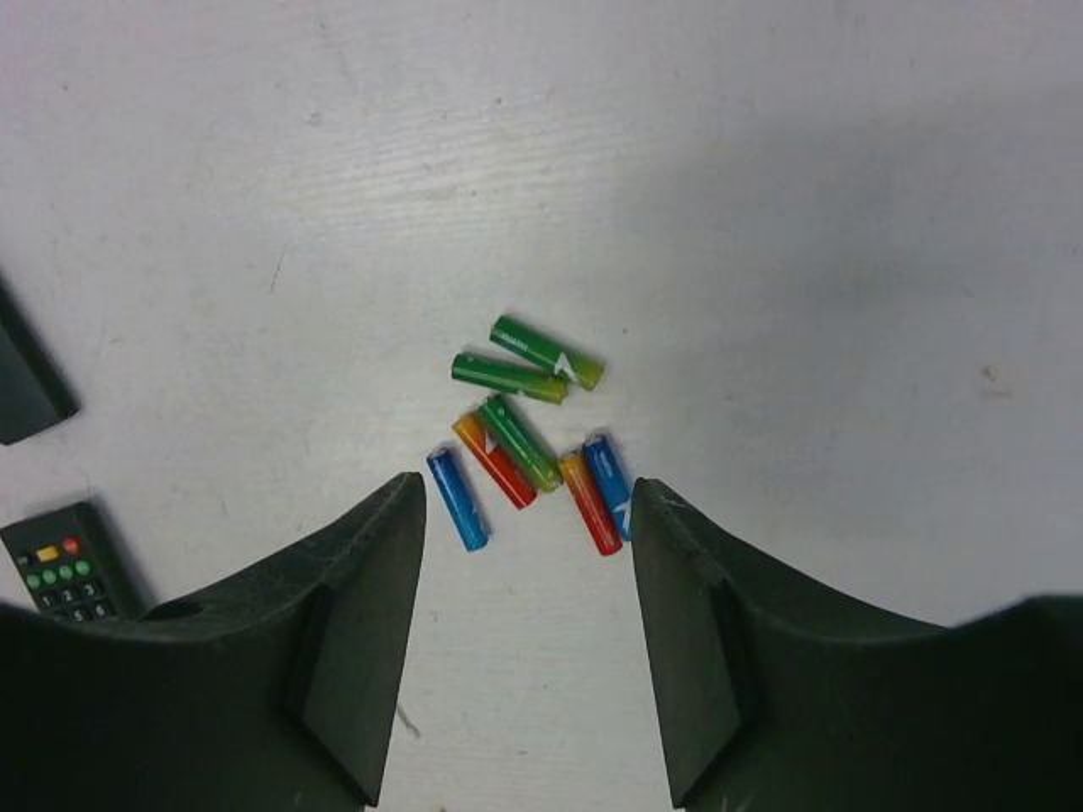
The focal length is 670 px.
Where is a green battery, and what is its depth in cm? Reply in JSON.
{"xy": [510, 330], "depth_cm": 24.2}
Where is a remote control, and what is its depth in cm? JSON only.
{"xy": [76, 579], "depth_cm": 29.9}
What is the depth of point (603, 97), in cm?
22.1
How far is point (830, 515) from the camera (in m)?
0.253
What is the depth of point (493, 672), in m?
0.300
